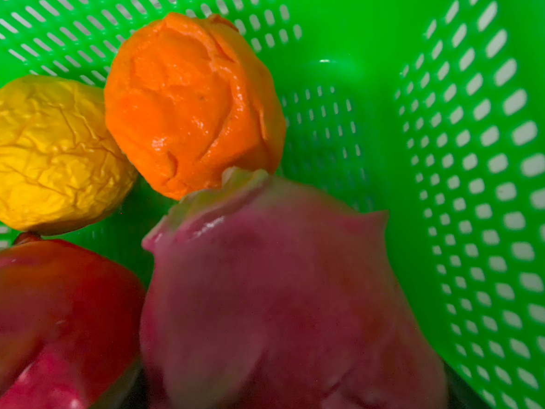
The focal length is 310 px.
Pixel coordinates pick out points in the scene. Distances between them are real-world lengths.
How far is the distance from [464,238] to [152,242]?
98 millimetres

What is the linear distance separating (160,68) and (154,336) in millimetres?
80

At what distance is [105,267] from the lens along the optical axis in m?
0.135

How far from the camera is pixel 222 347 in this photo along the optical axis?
0.225 ft

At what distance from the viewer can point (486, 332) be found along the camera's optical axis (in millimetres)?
100

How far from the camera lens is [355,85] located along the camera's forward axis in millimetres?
156

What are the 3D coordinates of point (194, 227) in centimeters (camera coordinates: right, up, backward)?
(-1.9, -0.5, -7.9)

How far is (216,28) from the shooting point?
0.111 metres

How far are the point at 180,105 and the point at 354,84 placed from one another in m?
0.093

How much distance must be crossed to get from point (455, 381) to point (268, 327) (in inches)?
1.99

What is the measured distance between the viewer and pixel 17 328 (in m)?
0.104

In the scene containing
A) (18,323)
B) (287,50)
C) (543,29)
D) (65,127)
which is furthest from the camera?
(287,50)

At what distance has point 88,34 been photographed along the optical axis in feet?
0.461

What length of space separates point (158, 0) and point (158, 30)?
31mm

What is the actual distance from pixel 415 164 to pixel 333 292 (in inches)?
3.24

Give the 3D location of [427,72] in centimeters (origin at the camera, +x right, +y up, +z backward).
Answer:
(5.5, 4.4, -10.5)

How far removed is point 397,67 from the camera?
0.126 m

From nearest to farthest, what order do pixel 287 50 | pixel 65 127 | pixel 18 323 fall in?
pixel 18 323 < pixel 65 127 < pixel 287 50

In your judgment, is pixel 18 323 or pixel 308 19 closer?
pixel 18 323

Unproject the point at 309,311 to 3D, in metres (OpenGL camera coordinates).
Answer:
(0.008, -0.022, -0.068)

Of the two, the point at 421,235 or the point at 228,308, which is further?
the point at 421,235

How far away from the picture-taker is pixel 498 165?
0.259 ft

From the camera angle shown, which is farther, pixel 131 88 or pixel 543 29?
pixel 131 88
